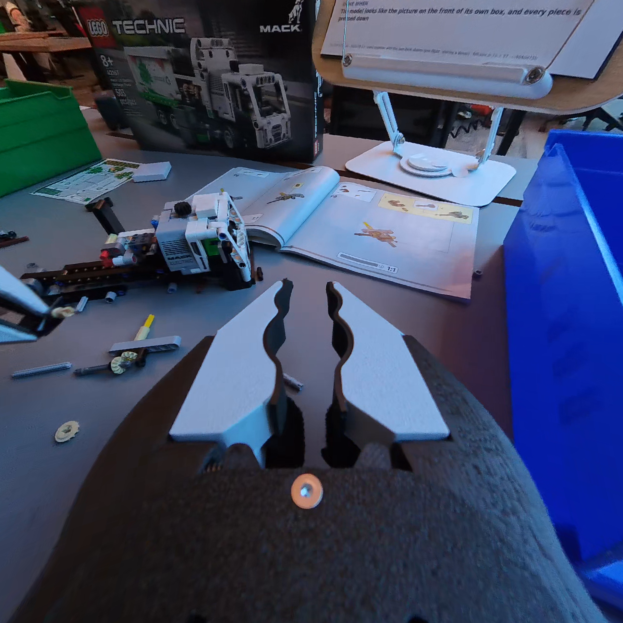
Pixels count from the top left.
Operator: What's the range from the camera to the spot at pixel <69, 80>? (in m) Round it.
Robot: It's roughly 3.66 meters from the lens.
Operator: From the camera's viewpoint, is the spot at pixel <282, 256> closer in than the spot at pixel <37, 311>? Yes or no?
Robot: No
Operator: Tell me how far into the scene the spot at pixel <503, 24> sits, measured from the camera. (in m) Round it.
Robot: Its depth is about 0.24 meters.
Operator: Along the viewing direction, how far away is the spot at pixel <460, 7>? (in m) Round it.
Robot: It's roughly 0.25 meters from the lens.
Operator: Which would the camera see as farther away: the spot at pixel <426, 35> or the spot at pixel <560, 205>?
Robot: the spot at pixel <426, 35>
